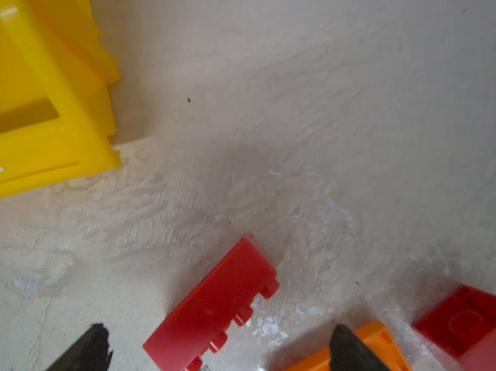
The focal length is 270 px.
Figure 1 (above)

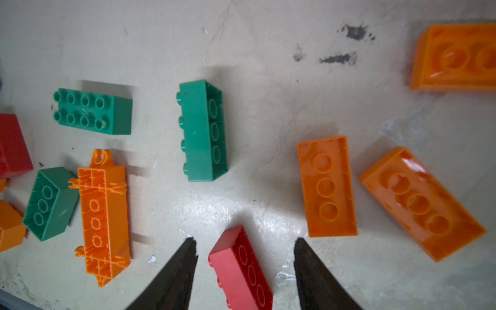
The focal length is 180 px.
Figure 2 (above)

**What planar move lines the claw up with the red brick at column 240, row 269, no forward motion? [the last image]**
Left 0.001 metres, down 0.034 metres.

